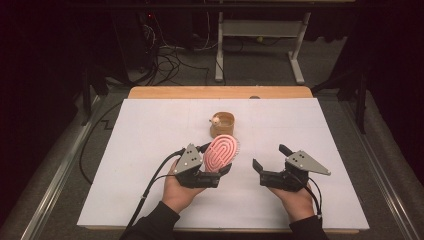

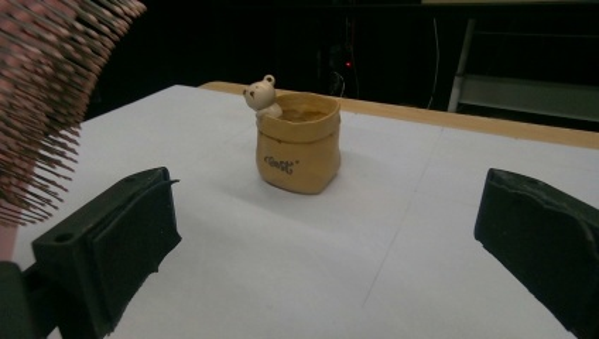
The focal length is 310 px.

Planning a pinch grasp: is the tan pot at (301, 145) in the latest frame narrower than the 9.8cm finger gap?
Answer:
Yep
